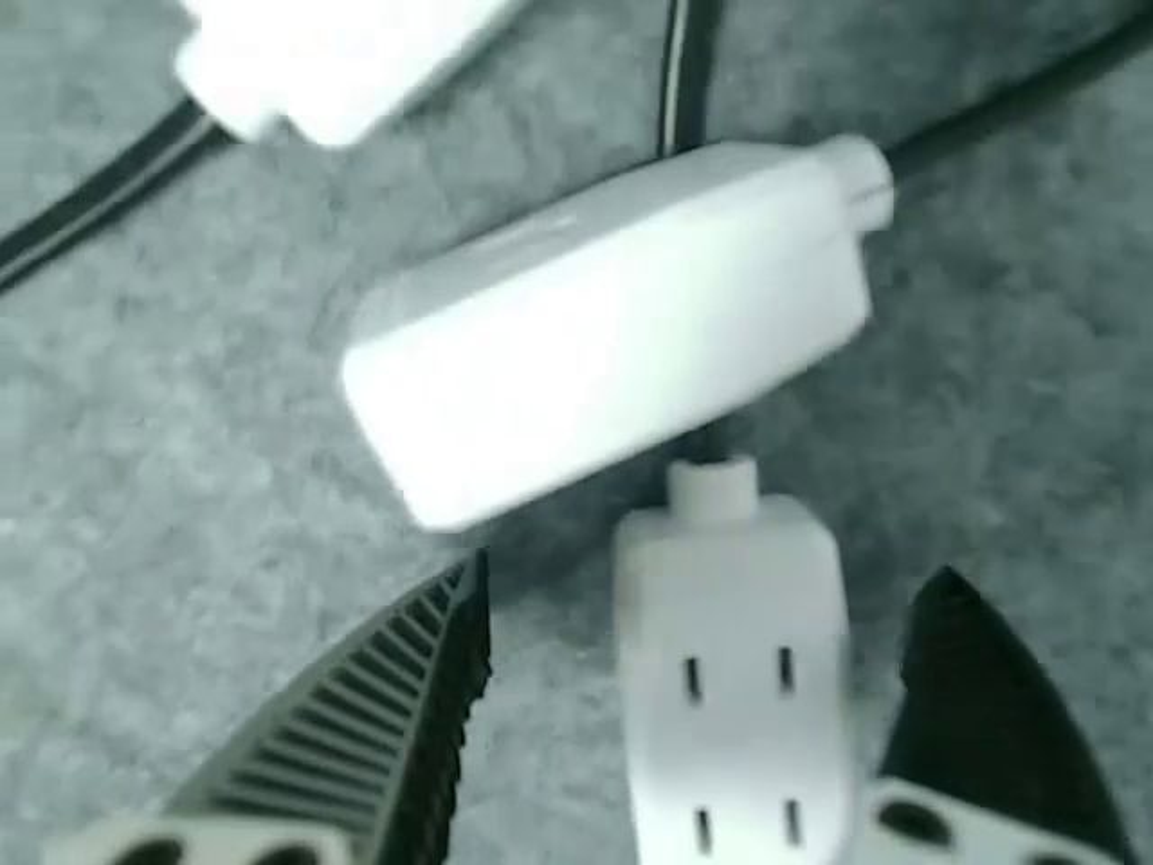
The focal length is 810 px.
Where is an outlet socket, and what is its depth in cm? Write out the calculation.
Position in the image: (730, 669)
Endpoints: (618, 671), (847, 656)
Size in pixels = √((847 − 618)² + (671 − 656)²) = 229 px
Actual size ≈ 3.2 cm
Distance from the camera = focal length × actual size / size in pixels = 810 × 3.2 / 229 = 11.3 cm
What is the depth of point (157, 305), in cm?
12.5
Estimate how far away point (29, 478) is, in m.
0.137
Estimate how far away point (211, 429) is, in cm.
13.4
